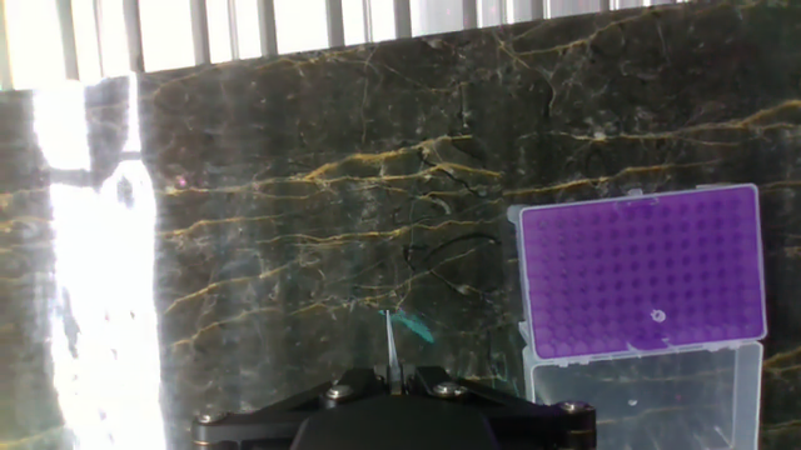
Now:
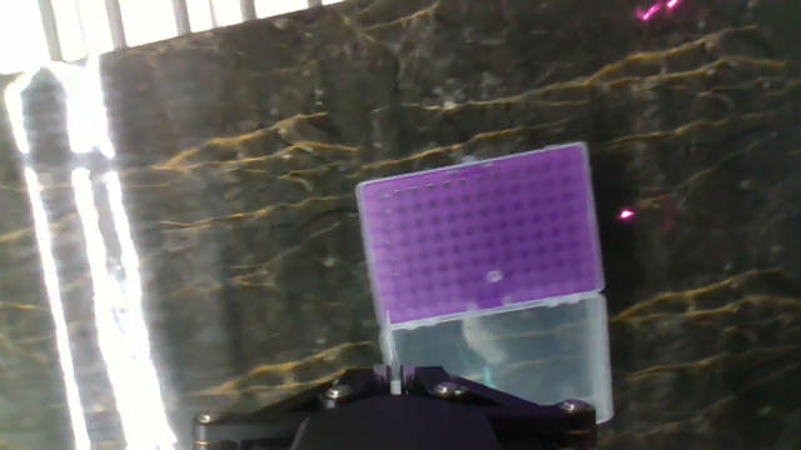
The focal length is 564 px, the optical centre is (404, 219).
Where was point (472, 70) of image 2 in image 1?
[625, 103]
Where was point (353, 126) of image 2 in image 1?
[498, 151]
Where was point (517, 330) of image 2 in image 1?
[652, 375]
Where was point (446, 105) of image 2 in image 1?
[596, 136]
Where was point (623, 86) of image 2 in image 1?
[776, 132]
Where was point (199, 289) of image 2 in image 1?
[326, 307]
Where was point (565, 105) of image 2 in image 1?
[717, 145]
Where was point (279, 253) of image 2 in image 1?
[411, 275]
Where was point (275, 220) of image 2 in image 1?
[410, 241]
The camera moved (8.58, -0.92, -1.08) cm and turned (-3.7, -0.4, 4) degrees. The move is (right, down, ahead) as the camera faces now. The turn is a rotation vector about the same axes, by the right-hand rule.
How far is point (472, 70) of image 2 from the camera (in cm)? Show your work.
Same point in image 1: (625, 103)
Lens distortion: small
With the camera's turn undone = (625, 103) rotated by (3.7, 0.4, -4) degrees = (623, 48)
Disparity in x = 623 - 472 = 151 px
Pixels from centre = 623 - 404 = 219 px
Depth = (focal length * move right - pixels from centre * move ahead) / disparity = (564 * 8.58 - 219 * (-1.08)) / 151 = (4839.12 - (-236.52)) / 151 = 5075.64 / 151 = 33.6 cm
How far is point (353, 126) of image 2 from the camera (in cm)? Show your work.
Same point in image 1: (498, 151)
Lens distortion: small
With the camera's turn undone = (498, 151) rotated by (3.7, 0.4, -4) degrees = (497, 107)
Disparity in x = 497 - 353 = 144 px
Pixels from centre = 497 - 404 = 93 px
Depth = (focal length * move right - pixels from centre * move ahead) / disparity = (564 * 8.58 - 93 * (-1.08)) / 144 = (4839.12 - (-100.44)) / 144 = 4939.56 / 144 = 34.3 cm
